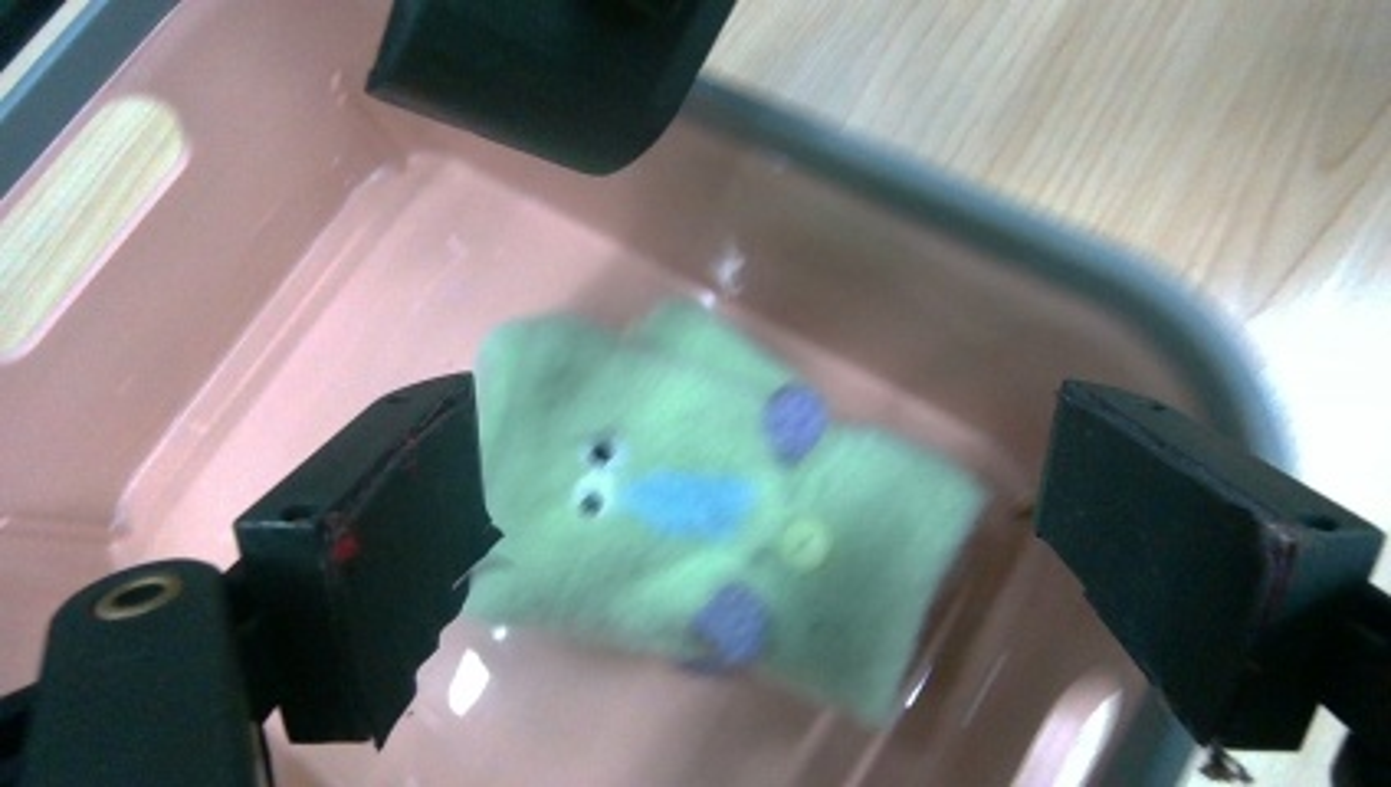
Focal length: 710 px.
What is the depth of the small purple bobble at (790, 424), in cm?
16.1
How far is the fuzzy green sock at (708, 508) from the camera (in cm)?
15.4
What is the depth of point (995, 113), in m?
0.215
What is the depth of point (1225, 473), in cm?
6.9
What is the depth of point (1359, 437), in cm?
17.0
